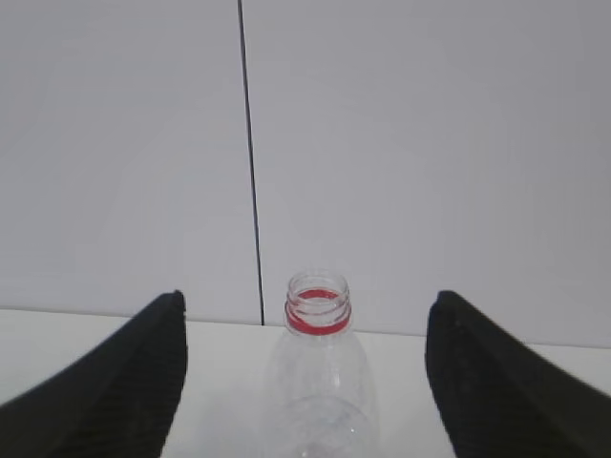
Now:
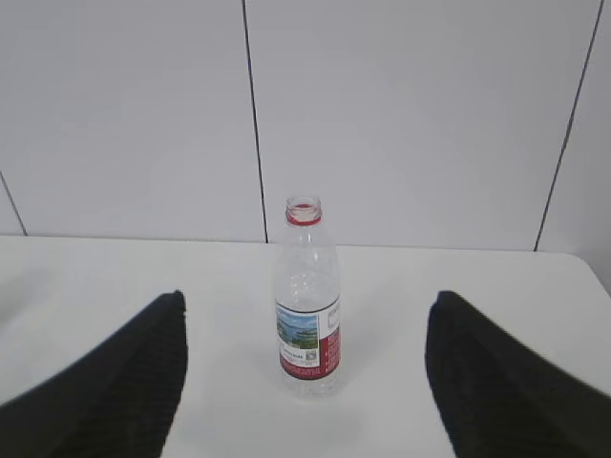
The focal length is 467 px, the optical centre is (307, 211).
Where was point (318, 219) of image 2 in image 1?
[344, 323]
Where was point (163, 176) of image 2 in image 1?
[127, 234]
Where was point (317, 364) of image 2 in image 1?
out of view
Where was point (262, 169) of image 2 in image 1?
[258, 226]
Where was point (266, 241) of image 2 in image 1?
[262, 324]
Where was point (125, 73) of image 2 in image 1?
[78, 97]
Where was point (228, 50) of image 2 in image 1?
[215, 64]
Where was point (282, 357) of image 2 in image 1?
out of view
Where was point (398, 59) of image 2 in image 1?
[450, 78]
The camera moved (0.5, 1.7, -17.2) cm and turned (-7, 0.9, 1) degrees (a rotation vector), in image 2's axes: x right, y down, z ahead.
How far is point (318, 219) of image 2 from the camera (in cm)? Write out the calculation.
Same point in image 1: (344, 323)
Lens distortion: small
With the camera's turn undone = (344, 323) rotated by (7, -0.9, -1) degrees = (337, 263)
Disparity in y = 263 - 219 = 44 px
Pixels from centre = 263 - 211 = 52 px
Depth = (focal length * move down - pixels from centre * move ahead) / disparity = (467 * 1.7 - 52 * (-17.2)) / 44 = (793.9 - (-894.4)) / 44 = 1688.3 / 44 = 38.4 cm
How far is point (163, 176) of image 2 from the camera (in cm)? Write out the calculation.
Same point in image 1: (127, 234)
Lens distortion: small
With the camera's turn undone = (127, 234) rotated by (7, -0.9, -1) degrees = (118, 180)
Disparity in x = 118 - 163 = -45 px
Pixels from centre = 118 - 307 = -189 px
Depth = (focal length * move right - pixels from centre * move ahead) / disparity = (467 * 0.5 - (-189) * (-17.2)) / (-45) = (233.5 - 3250.8) / (-45) = -3017.3 / (-45) = 67.1 cm
